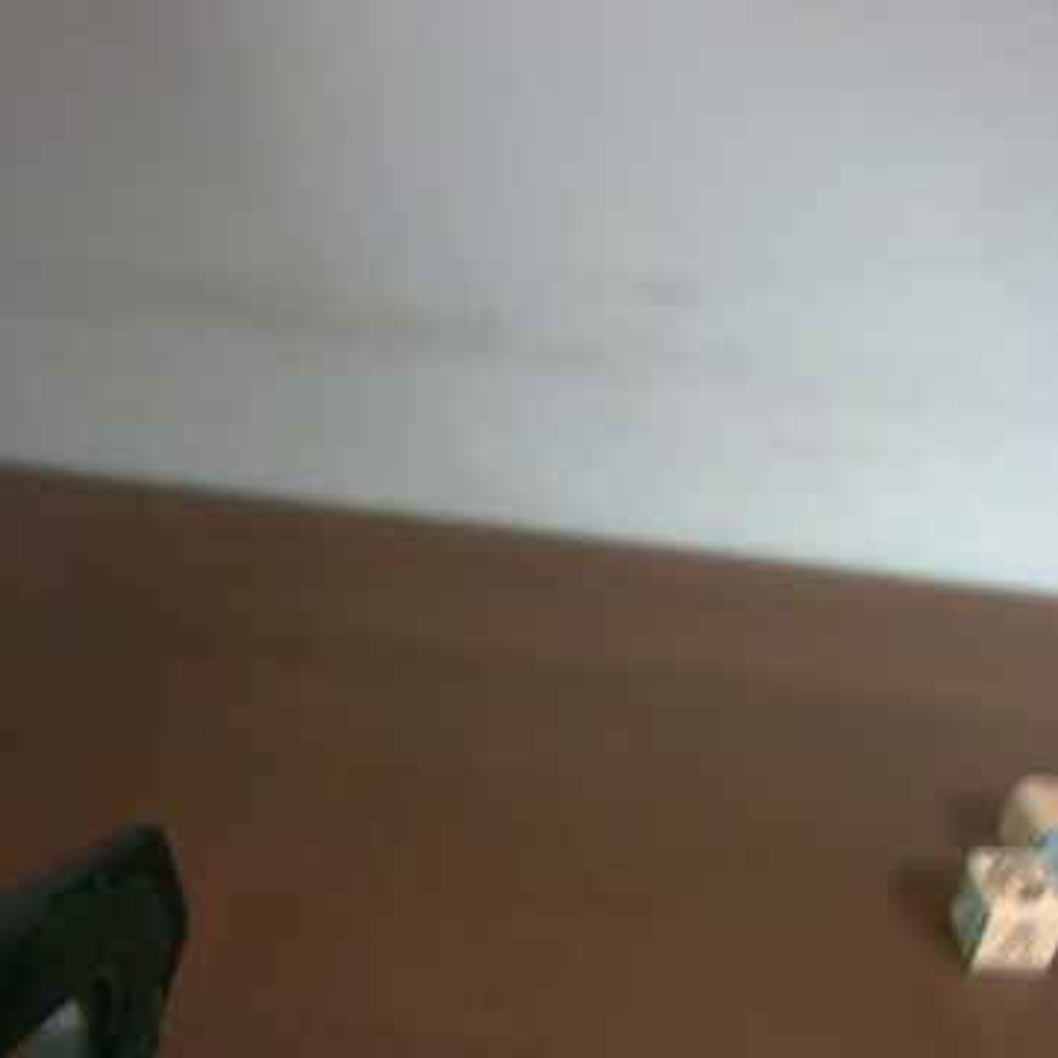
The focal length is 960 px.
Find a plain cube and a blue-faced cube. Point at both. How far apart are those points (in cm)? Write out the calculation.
Plain cube: at (1009, 906), depth ≈ 34.8 cm
Blue-faced cube: at (1053, 821), depth ≈ 39.2 cm
Gap across the image ≈ 3.9 cm
Depth gap = 39.2 - 34.8 = 4.4 cm
Total distance = √(gap across the image² + depth gap²) = √(3.9² + 4.4²) = 5.9 cm
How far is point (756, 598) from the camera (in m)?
0.603
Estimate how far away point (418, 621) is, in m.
0.532
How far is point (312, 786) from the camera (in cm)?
40.6
